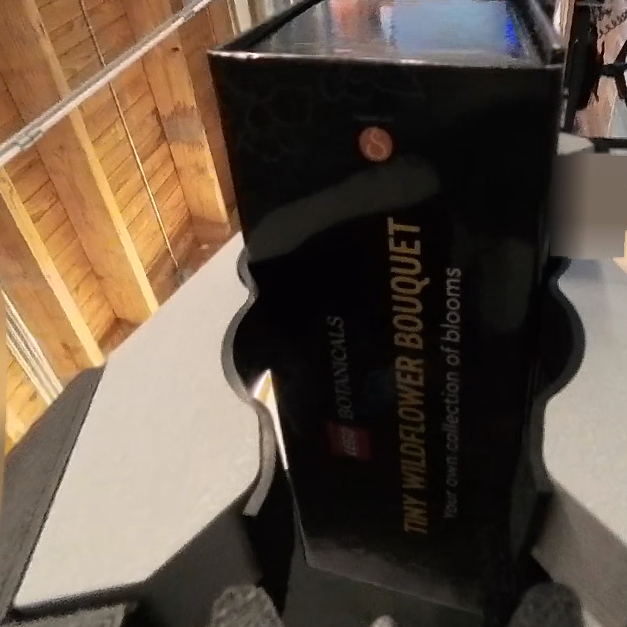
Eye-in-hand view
How far back from the lens is the surface at <497, 399>?
[A] 18.4 cm
[B] 11.1 cm
B
Please estimate how far the surface at <497, 399> lies from the surface at <509, 153>.
[A] 4.8 cm
[B] 14.1 cm
[C] 8.2 cm
A
How far away does the surface at <127, 219> sit from the point where this was shot?
[A] 3251.4 cm
[B] 1655.8 cm
[C] 429.4 cm
[D] 843.2 cm
C
Give me the range from the camera to the surface at <276, 206>.
[A] 40.3 cm
[B] 10.4 cm
[C] 20.5 cm
[D] 79.3 cm
B
Tell me how much more distant the surface at <50, 166> is than the surface at <509, 153>.
[A] 205.5 cm
[B] 342.3 cm
[C] 569.9 cm
[D] 949.0 cm
B
Does the camera see the surface at <99, 566> at a greater distance than the surface at <317, 499>?
[A] Yes
[B] No
B
